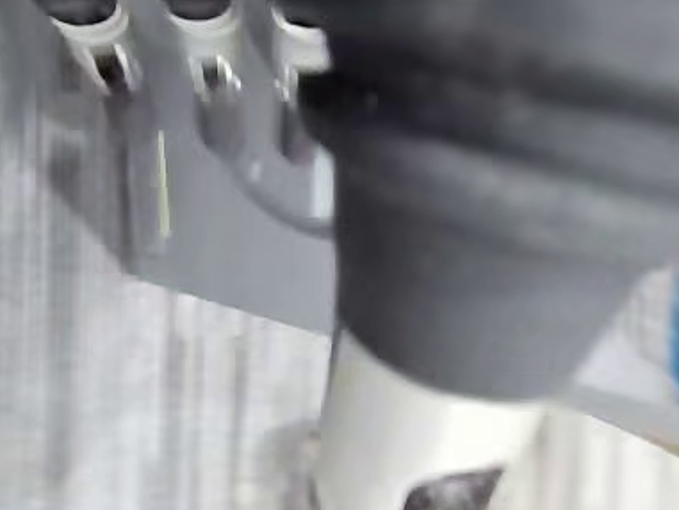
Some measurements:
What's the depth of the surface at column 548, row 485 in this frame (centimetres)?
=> 106.6 centimetres
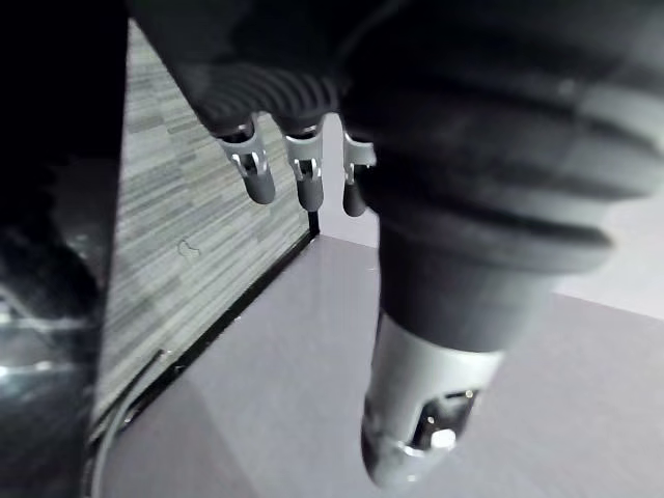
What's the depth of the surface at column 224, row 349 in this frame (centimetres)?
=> 89.0 centimetres
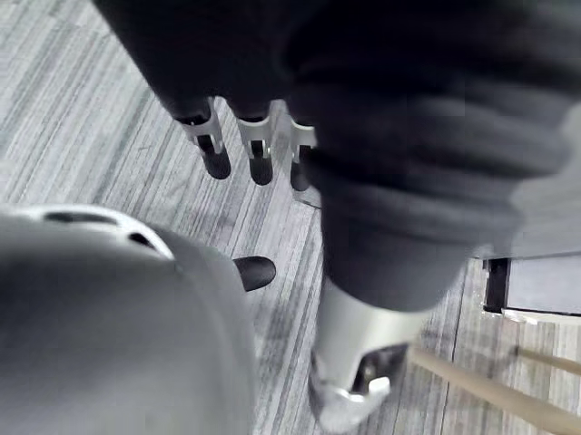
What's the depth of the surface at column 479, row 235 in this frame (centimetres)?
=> 7.6 centimetres
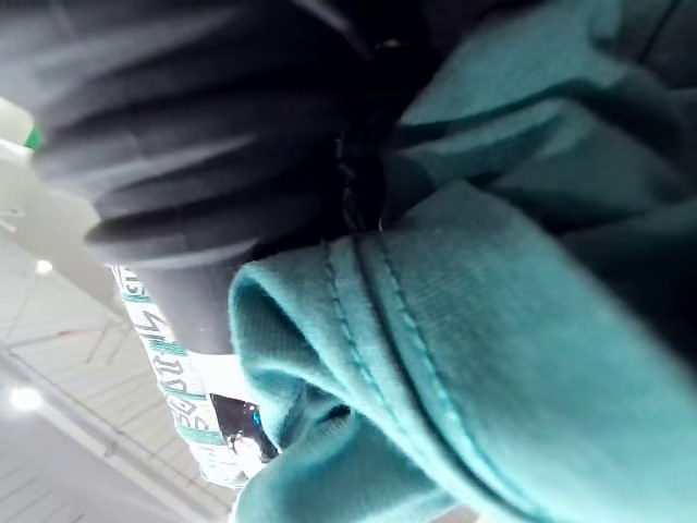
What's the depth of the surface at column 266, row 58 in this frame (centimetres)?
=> 4.3 centimetres
